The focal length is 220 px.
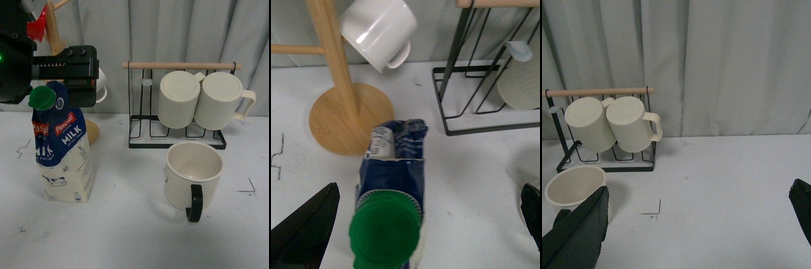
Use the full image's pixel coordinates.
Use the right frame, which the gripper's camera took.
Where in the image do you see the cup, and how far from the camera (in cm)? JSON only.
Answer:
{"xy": [576, 187], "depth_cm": 41.4}

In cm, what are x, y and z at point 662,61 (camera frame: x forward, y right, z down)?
(51.0, -3.3, -16.7)

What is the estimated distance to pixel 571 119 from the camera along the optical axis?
0.412 m

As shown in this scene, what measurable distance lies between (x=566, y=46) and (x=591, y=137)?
0.233 m

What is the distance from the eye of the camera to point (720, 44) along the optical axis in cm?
48.9

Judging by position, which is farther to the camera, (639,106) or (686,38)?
(686,38)

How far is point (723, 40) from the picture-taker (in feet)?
1.593

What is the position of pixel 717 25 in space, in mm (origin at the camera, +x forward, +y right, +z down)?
(466, 84, -226)

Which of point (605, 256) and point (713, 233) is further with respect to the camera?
point (713, 233)

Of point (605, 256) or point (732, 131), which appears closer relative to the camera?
point (605, 256)

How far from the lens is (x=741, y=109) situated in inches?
23.32

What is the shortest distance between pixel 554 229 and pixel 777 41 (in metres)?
0.554

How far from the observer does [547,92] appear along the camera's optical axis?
1.491 ft

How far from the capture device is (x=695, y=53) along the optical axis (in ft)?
1.621

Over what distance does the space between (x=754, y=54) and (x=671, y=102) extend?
22.6 centimetres

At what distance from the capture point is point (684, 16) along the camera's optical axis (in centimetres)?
46.3

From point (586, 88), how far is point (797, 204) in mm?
548

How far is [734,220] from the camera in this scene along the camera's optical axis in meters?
0.402
